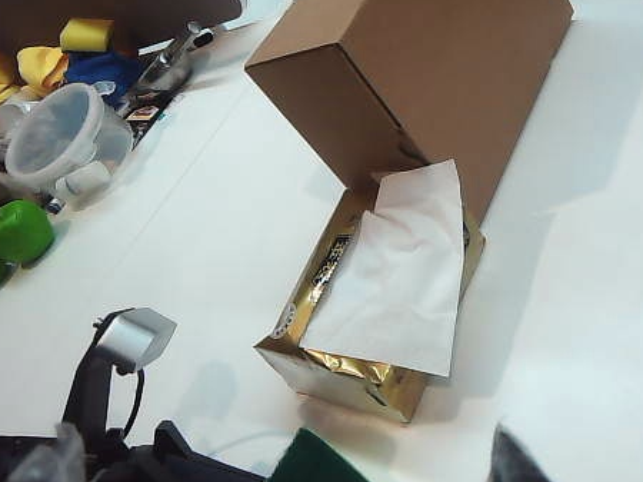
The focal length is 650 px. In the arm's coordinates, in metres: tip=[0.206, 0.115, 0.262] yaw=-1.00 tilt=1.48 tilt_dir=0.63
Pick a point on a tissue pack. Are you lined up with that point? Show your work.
Tissue pack: at (379, 388)
Where the gripper would land if it went straight down: below the image
Error right in the image ≈ -0.091 m
Error up in the image ≈ 0.160 m
Image right, in the arm's axes = (cos(yaw), sin(yaw)) = (cos(-1.00), sin(-1.00)) = (0.540, -0.841)
Image up, in the arm's axes = (-sin(yaw), cos(yaw)) = (0.841, 0.540)
Move = error right * image right + error up * image up = -0.091 * (0.540, -0.841) + 0.160 * (0.841, 0.540) = (0.085, 0.163) m
New position = tip + move = (0.206, 0.115) + (0.085, 0.163) = (0.291, 0.278) m
Length of the move = sqrt(0.085^2 + 0.163^2) = 0.184 m
Lined up (within 0.02 m)? 0.184 >= 0.02, so no
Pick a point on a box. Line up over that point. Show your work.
Box: at (407, 59)
Where the gripper would land if it went straight down: below the image
Error right in the image ≈ -0.016 m
Error up in the image ≈ 0.307 m
Image right, in the arm's axes = (cos(yaw), sin(yaw)) = (cos(-1.00), sin(-1.00)) = (0.540, -0.841)
Image up, in the arm's axes = (-sin(yaw), cos(yaw)) = (0.841, 0.540)
Move = error right * image right + error up * image up = -0.016 * (0.540, -0.841) + 0.307 * (0.841, 0.540) = (0.250, 0.179) m
New position = tip + move = (0.206, 0.115) + (0.250, 0.179) = (0.456, 0.294) m
Length of the move = sqrt(0.250^2 + 0.179^2) = 0.307 m
Lined up before moving (within 0.02 m)? 0.307 >= 0.02, so no
